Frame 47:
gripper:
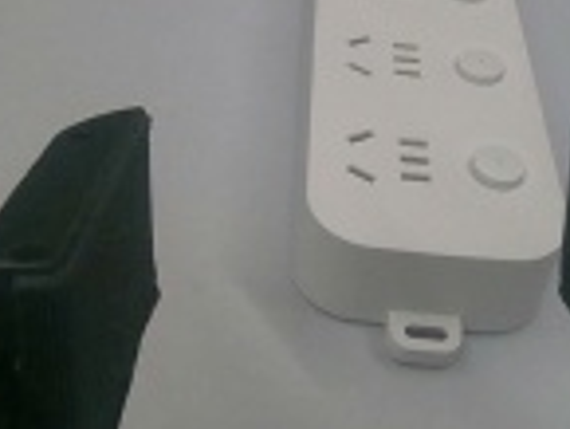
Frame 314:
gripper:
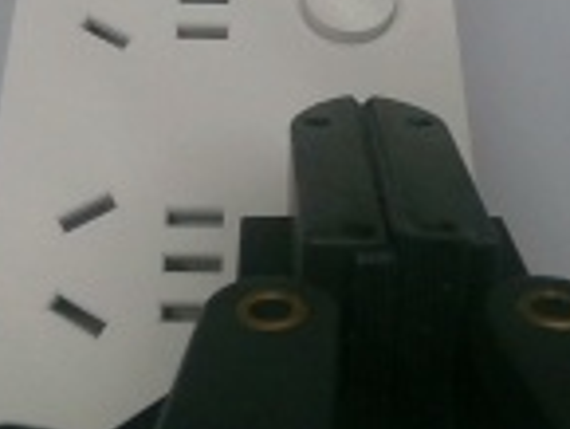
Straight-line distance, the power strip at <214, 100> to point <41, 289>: 0.035 metres.
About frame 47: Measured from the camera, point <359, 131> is 0.230 metres away.
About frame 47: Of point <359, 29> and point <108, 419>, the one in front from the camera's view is point <108, 419>.
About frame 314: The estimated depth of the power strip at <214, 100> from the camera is 0.122 metres.
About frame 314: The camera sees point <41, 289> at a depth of 0.110 metres.
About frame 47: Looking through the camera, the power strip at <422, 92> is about 0.243 metres away.
